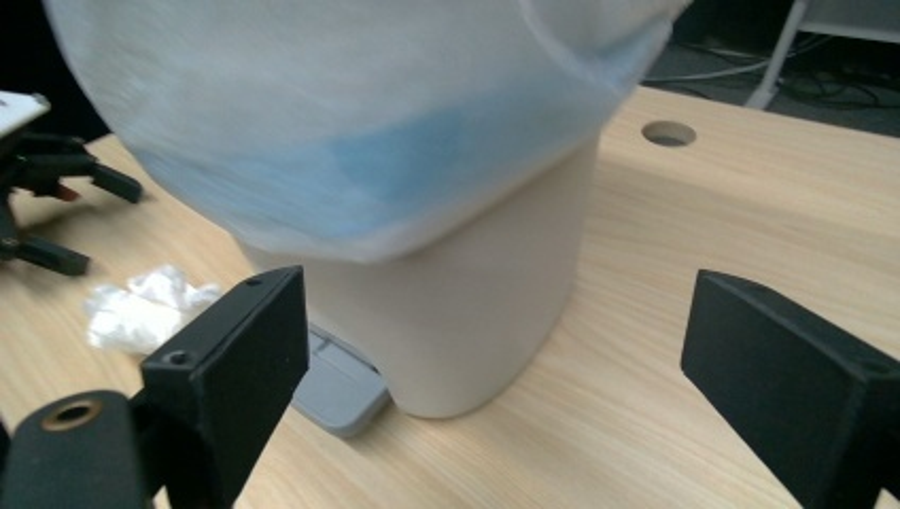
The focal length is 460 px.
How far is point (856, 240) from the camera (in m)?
0.324
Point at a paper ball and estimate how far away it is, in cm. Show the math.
Position in the image: (143, 304)
Endpoints: (87, 330), (219, 290)
Apparent span = √((219 - 87)² + (330 - 290)²) = 138 px
Actual span ≈ 8.6 cm
Depth = focal length · actual span / apparent span = 460 · 8.6 / 138 = 28.7 cm
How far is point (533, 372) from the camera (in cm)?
27.3
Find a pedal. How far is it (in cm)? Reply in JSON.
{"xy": [332, 387], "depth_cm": 24.4}
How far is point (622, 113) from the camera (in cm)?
47.8
